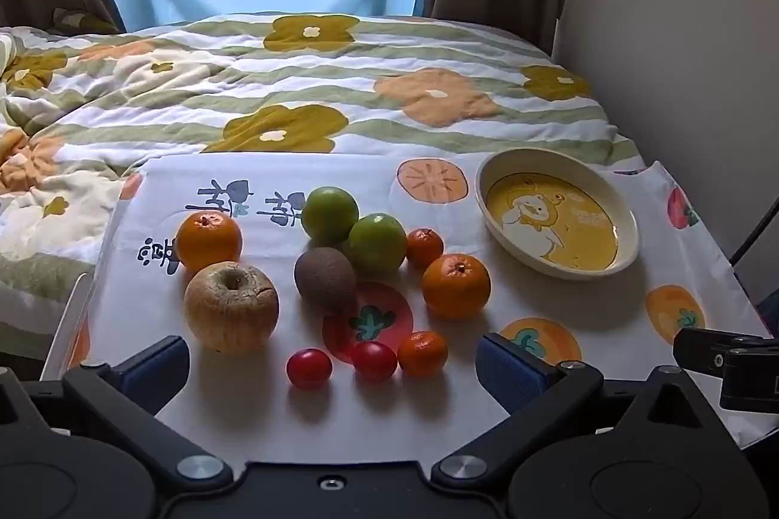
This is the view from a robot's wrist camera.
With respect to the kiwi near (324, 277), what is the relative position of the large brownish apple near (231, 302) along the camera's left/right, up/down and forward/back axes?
left 65 mm; down 13 mm; back 55 mm
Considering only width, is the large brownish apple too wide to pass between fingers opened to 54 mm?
yes
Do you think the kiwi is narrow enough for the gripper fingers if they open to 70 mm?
yes
